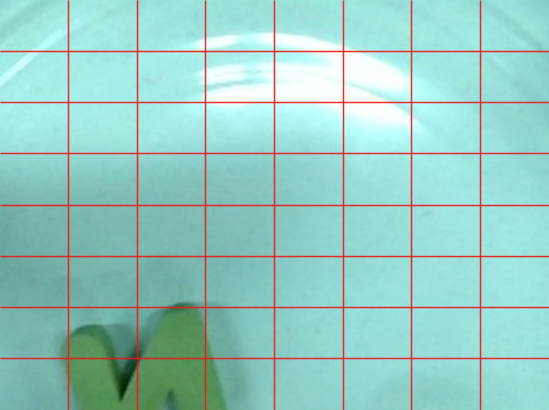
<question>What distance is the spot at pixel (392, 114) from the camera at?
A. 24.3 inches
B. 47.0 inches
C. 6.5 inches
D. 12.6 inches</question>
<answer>C. 6.5 inches</answer>
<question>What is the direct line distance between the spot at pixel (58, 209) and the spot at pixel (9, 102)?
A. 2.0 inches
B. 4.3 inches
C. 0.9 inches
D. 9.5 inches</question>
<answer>C. 0.9 inches</answer>
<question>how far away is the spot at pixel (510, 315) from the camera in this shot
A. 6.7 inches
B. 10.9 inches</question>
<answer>A. 6.7 inches</answer>
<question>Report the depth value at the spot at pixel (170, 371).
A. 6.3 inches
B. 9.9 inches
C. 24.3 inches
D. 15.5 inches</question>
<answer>A. 6.3 inches</answer>
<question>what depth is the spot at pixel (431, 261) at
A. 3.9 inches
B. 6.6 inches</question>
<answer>B. 6.6 inches</answer>
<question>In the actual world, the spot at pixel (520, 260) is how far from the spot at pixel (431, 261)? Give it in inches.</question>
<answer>0.7 inches</answer>
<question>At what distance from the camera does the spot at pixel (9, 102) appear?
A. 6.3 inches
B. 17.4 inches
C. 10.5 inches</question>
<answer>A. 6.3 inches</answer>
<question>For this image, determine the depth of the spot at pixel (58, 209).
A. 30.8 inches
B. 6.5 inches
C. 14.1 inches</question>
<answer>B. 6.5 inches</answer>
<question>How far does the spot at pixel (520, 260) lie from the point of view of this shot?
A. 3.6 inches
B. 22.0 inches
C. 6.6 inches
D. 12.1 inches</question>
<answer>C. 6.6 inches</answer>
